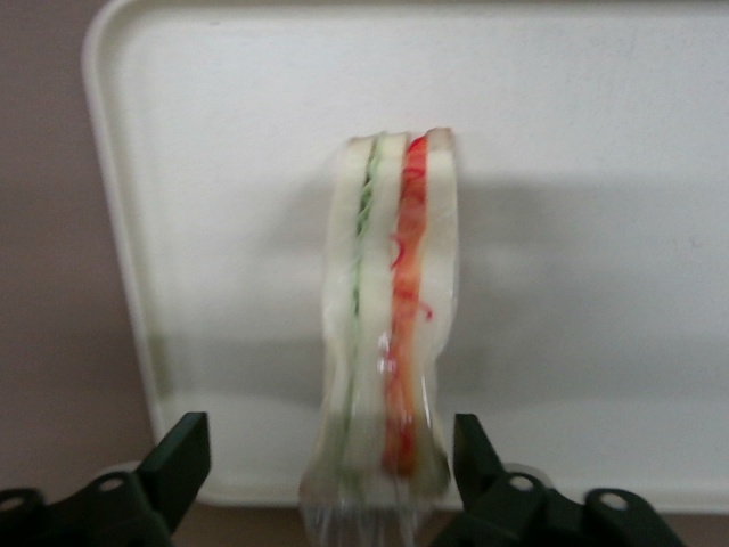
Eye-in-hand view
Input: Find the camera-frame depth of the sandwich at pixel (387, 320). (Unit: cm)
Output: 14.7 cm
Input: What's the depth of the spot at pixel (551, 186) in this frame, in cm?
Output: 20.5 cm
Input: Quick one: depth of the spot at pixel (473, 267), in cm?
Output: 21.8 cm
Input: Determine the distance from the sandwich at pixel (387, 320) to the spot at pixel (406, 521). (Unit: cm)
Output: 7.0 cm
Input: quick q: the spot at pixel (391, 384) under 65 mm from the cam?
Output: no
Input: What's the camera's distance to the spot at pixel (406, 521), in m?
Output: 0.152 m
